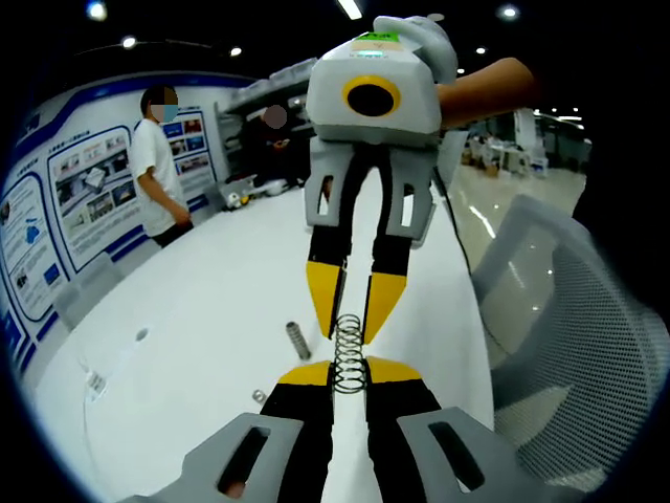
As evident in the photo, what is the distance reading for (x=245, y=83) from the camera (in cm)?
237.5

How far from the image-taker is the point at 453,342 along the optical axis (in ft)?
0.765

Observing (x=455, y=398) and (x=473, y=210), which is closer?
(x=455, y=398)

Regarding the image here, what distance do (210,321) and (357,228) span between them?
413 mm

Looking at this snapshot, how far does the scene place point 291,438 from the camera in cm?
4.5

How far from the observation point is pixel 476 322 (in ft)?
0.816

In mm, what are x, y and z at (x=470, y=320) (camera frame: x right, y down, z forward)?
(174, 86, 255)

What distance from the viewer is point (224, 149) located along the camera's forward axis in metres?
2.323

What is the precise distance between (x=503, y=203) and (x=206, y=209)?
12.824 feet

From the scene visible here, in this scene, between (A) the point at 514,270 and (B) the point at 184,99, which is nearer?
(A) the point at 514,270

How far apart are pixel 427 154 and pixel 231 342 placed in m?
0.338

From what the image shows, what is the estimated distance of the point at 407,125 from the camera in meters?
0.101

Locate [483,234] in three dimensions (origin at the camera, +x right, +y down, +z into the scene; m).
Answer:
(1.433, -0.228, 1.915)

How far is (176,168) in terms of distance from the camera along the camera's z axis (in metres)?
1.714

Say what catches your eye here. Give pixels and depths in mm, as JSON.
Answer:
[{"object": "pin", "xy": [295, 340], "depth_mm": 232}]

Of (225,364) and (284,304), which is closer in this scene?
(225,364)

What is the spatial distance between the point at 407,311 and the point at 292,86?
2.594 meters

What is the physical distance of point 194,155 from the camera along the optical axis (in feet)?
6.245
